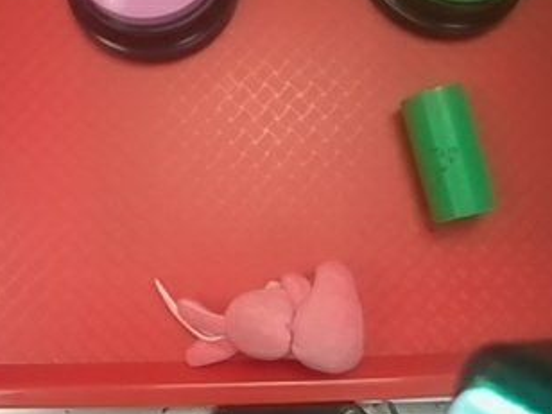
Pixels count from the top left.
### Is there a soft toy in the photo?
Yes, there is a soft toy in the photo.

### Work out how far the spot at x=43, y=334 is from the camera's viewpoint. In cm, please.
28.5 cm

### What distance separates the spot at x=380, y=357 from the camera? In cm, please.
29.5 cm

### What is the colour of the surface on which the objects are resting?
Red

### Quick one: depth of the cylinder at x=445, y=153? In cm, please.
28.6 cm

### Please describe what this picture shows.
A pink plush toy and a green cylinder lie on a red textured surface, with parts of dark-rimmed round objects visible at the top edge.

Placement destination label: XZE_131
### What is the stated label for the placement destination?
XZE_131

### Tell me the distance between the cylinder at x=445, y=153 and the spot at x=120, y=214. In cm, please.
16.1 cm

